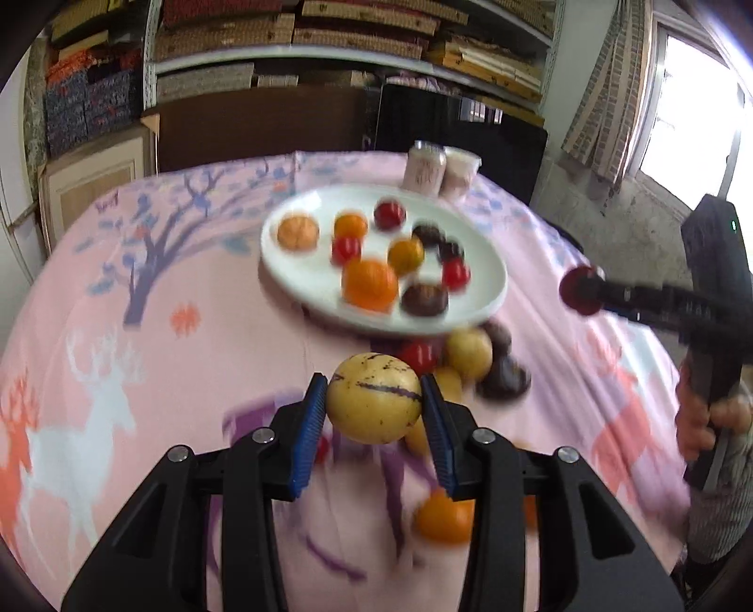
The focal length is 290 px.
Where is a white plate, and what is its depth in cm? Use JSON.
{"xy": [307, 277], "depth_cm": 26.6}
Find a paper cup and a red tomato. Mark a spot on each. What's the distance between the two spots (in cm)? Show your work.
Paper cup: at (464, 164), depth ~ 42.8 cm
Red tomato: at (456, 275), depth ~ 27.2 cm
Offset across the image ~ 22.5 cm
Depth offset = 42.8 - 27.2 = 15.6 cm
Distance = sqrt(offset across the image**2 + depth offset**2) = sqrt(22.5**2 + 15.6**2) = 27.4 cm
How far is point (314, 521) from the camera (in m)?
0.133
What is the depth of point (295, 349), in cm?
21.7
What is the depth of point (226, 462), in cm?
6.4
